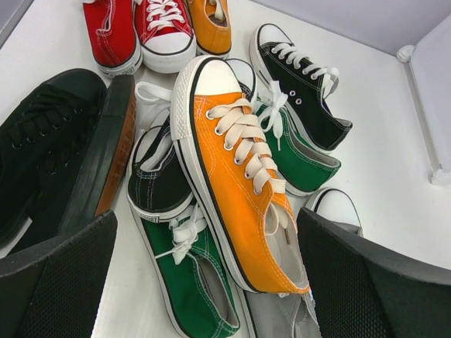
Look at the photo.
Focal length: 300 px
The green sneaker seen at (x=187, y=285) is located 180 mm from the end effector's fingertips.
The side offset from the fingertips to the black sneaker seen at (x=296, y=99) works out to 141 mm right.
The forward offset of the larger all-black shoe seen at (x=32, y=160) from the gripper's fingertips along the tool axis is 128 mm.
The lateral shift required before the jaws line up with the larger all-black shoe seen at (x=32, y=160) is 175 mm left.
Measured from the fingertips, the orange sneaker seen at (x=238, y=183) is 141 mm away.
